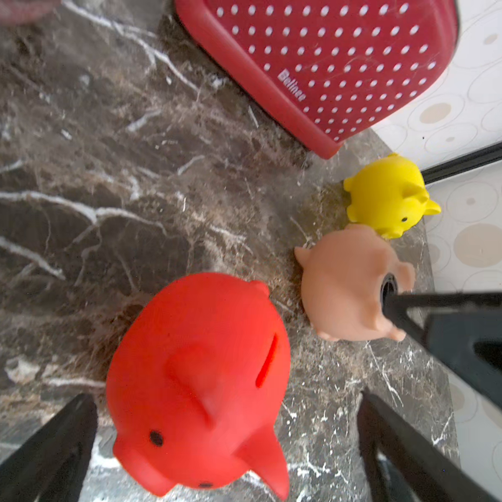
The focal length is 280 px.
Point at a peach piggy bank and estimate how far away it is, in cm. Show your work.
Pixel: (353, 270)
Endpoints: (301, 283), (414, 282)
Span in pixels = √((414 - 301)² + (283 - 282)²) = 113 px
Actual span ≈ 11.8 cm
Distance from the camera = focal length · actual span / span in pixels = 280 · 11.8 / 113 = 29.2 cm
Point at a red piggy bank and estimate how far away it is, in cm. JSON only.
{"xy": [197, 377], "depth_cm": 12.6}
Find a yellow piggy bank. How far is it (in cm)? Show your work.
Pixel: (393, 201)
Endpoints: (367, 165), (405, 230)
Span in pixels = √((405 - 367)² + (230 - 165)²) = 75 px
Actual span ≈ 11.1 cm
Distance from the camera = focal length · actual span / span in pixels = 280 · 11.1 / 75 = 41.4 cm
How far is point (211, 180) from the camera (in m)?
0.29
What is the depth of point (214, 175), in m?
0.29
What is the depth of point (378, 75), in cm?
30.1
